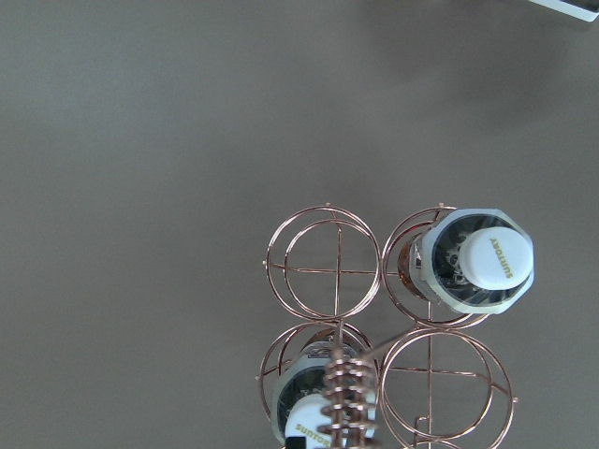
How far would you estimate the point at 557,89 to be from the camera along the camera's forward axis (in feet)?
1.509

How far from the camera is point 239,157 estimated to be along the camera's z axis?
508mm

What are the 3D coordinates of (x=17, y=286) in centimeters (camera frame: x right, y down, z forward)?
(-35.4, 7.5, 54.3)

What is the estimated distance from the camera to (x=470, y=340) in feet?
1.508

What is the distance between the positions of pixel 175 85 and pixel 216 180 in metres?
0.127

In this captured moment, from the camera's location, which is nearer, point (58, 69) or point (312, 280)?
point (312, 280)

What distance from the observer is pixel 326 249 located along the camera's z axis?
1.604 feet

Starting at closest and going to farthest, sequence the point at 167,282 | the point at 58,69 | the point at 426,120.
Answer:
the point at 426,120, the point at 167,282, the point at 58,69

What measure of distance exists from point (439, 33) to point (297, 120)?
183 mm

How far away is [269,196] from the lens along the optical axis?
50.1cm

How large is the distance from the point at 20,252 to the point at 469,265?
53.8 centimetres

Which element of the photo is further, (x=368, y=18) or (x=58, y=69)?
(x=58, y=69)

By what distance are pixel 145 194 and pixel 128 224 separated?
0.136ft

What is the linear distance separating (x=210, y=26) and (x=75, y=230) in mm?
297

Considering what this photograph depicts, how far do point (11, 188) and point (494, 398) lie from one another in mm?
620

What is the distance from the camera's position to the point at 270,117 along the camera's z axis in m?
0.505

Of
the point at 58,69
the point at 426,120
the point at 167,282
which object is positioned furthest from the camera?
the point at 58,69

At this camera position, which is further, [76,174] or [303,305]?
[76,174]

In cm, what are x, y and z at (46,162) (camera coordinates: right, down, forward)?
(-31.7, -8.1, 54.4)

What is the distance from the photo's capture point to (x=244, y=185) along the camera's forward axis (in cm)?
50.6

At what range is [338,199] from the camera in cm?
49.0

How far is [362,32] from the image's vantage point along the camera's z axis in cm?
49.4

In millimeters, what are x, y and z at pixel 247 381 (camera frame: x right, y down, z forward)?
(-60, 175, 495)
